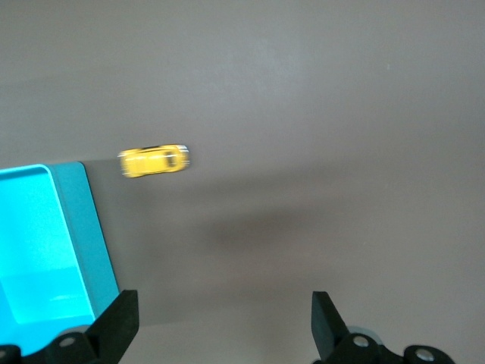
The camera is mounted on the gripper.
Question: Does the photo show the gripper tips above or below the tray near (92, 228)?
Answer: Below.

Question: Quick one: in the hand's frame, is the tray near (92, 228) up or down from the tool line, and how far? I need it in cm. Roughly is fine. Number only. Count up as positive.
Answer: -4

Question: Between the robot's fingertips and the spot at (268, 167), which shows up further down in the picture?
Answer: The robot's fingertips.

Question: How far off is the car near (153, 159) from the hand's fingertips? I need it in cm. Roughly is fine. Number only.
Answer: 37

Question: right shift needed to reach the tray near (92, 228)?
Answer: No.

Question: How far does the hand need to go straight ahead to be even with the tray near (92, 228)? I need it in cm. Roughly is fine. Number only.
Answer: 34

